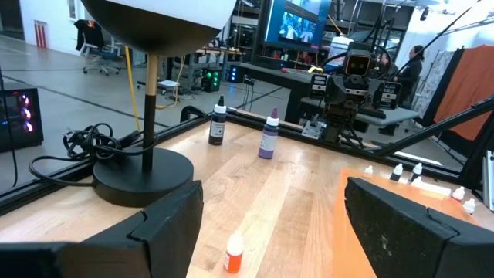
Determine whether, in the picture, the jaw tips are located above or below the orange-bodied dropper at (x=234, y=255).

The jaw tips appear above the orange-bodied dropper at (x=234, y=255) in the picture.

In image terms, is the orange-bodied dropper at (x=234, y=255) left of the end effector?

Yes.

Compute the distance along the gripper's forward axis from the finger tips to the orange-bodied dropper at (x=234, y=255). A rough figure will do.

12 centimetres ahead.

